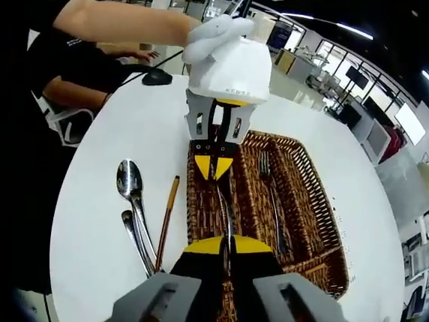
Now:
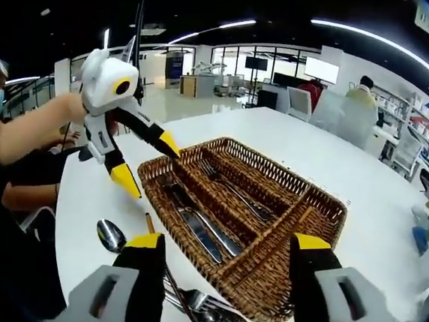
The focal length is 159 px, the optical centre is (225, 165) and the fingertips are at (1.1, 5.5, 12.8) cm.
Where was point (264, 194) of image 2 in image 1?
[297, 227]
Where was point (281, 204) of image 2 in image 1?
[303, 245]
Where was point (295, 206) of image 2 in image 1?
[313, 260]
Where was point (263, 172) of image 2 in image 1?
[311, 200]
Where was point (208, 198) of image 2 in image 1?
[246, 198]
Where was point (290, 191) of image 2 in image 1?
[320, 236]
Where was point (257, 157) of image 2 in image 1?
[316, 182]
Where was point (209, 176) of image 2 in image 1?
[261, 173]
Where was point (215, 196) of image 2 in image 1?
[253, 199]
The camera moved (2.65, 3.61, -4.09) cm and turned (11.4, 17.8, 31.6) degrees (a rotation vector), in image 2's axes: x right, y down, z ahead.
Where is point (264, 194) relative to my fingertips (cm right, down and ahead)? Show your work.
Match in image 1: (297, 227)
Lens distortion: noticeable, but triangulation still works here
Corrected for the turn = (297, 227) rotated by (-11.4, -17.8, -31.6) degrees = (277, 222)
Shift in y = 222 - 194 = 28 px
Pixels from centre = 222 - 165 = 57 px
Depth = (focal length * move down - pixels from centre * move ahead) / shift = (159 * 3.61 - 57 * (-4.09)) / 28 = (573.99 - (-233.13)) / 28 = 807.12 / 28 = 28.8 cm
Right of the camera ≈ 7.3 cm
Down from the camera ≈ 5.5 cm
From the fingertips = (right, down, depth) - fingertips = (7.3, 5.5, 28.8) - (1.1, 5.5, 12.8) = (6.2, 0.0, 16.0) cm
Is that point where the fingertips would close? no
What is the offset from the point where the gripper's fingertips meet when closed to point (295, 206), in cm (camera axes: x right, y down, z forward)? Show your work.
Match in image 1: (313, 260)
Lens distortion: too large to triangulate
Depth ≈ 23.9 cm
Right of the camera ≈ 11.6 cm
Down from the camera ≈ 6.7 cm
From the fingertips = (right, down, depth) - fingertips = (11.6, 6.7, 23.9) - (1.1, 5.5, 12.8) = (10.5, 1.2, 11.1) cm
Is that point where the fingertips would close? no
